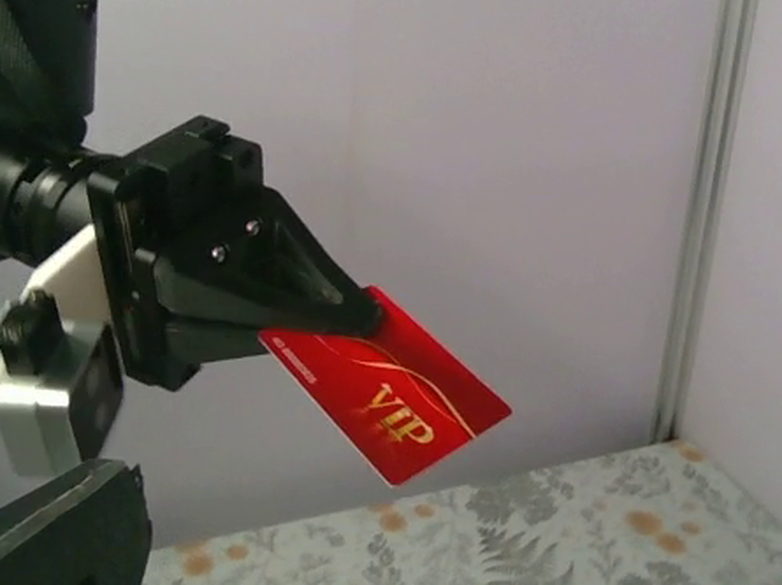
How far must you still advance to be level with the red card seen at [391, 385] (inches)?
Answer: Approximately 5.7 in
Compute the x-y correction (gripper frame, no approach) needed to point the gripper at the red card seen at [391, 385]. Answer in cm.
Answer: Left 3.9 cm and down 9.3 cm
